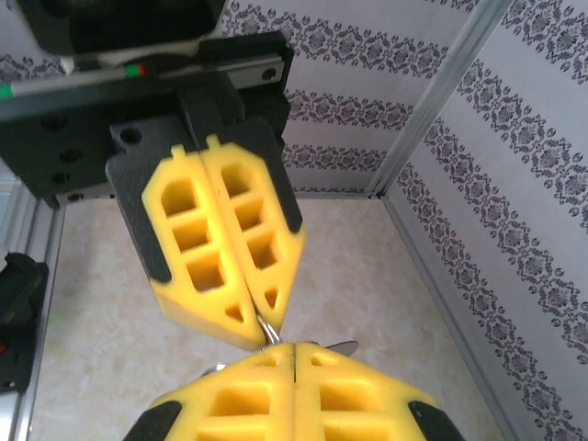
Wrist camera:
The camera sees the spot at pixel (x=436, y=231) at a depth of 81.7 cm.
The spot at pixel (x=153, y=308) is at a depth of 59.2 cm.
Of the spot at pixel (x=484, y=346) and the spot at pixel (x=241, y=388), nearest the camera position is the spot at pixel (x=241, y=388).
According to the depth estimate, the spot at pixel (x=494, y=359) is 68.2 cm from the camera.
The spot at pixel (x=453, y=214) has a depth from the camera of 77.2 cm.
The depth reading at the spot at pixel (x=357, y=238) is 82.4 cm.
